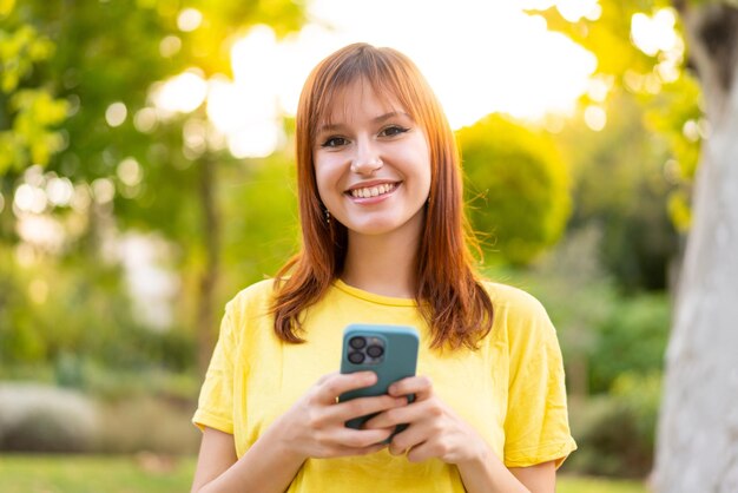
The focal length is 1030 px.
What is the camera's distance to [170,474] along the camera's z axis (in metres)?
11.0

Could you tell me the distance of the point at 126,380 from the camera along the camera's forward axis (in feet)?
49.1

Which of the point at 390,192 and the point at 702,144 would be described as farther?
the point at 702,144

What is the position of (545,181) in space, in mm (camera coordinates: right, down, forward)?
(2220, -824, 12961)

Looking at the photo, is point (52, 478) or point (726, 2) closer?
point (726, 2)

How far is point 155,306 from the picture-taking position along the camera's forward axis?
2073cm

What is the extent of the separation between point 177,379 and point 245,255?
5682mm

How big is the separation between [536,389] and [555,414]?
0.22 ft

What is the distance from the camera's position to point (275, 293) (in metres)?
2.10

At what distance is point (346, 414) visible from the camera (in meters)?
1.68

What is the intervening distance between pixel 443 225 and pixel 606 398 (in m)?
13.1

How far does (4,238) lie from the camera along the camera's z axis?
393 inches

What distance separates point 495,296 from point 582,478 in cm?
1177

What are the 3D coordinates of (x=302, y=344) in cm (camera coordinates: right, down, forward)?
(-13, 19, 199)

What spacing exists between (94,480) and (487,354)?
29.7 feet

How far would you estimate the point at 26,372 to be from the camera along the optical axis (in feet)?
50.0

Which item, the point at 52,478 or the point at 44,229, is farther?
the point at 44,229

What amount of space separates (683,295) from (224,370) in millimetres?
3817

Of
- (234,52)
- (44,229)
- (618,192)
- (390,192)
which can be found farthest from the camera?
(618,192)

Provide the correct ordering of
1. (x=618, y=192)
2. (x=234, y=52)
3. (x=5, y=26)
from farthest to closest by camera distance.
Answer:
(x=618, y=192)
(x=234, y=52)
(x=5, y=26)

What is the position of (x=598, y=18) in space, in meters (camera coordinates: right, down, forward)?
(1.14, -1.13, 5.12)

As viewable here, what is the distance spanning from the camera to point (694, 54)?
16.8 feet

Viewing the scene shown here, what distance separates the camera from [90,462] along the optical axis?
38.1 ft
